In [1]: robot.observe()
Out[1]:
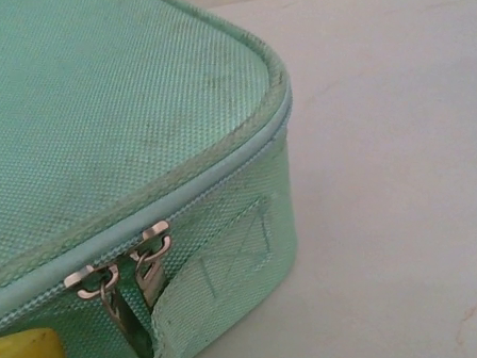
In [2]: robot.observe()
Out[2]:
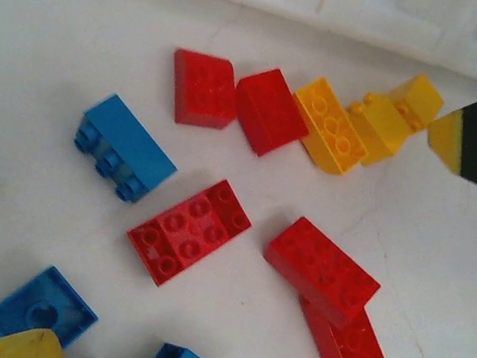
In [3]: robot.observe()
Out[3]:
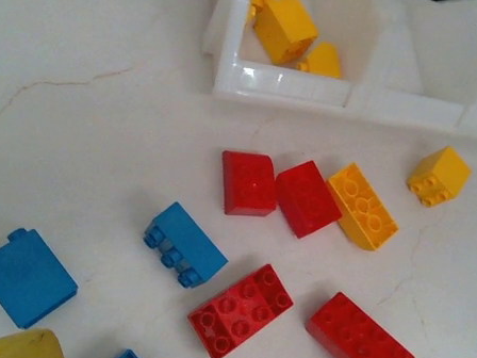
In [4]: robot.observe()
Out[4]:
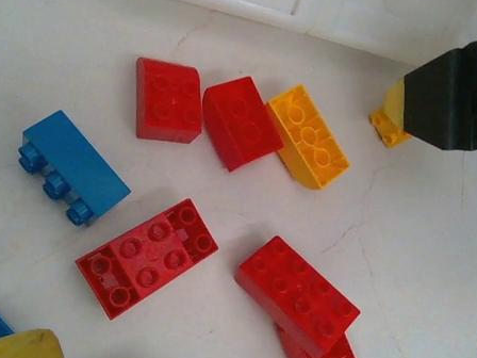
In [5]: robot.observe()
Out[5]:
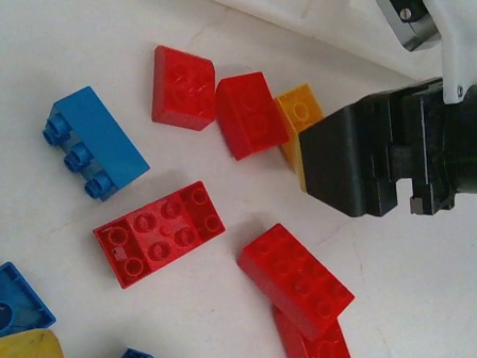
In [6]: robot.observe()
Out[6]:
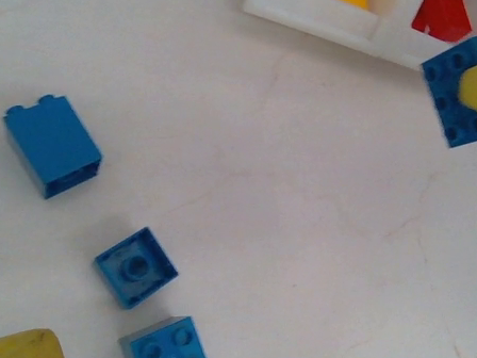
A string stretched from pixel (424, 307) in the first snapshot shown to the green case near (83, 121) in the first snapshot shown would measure 5.7 in.
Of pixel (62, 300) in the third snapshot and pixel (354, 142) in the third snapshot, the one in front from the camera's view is pixel (62, 300) in the third snapshot.
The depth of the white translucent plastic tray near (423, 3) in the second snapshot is 14.1 in.
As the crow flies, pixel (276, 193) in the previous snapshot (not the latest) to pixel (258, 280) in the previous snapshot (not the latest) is 2.5 in.
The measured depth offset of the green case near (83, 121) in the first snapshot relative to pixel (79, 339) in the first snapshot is 0.9 in.
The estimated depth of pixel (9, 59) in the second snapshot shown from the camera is 8.6 in.
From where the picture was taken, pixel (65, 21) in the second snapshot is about 9.3 in away.
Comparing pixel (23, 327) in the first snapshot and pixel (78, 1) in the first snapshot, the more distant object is pixel (78, 1) in the first snapshot.
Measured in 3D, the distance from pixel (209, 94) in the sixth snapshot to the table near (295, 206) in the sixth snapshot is 3.8 in.
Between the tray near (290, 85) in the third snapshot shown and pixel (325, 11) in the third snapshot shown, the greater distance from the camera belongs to pixel (325, 11) in the third snapshot shown.
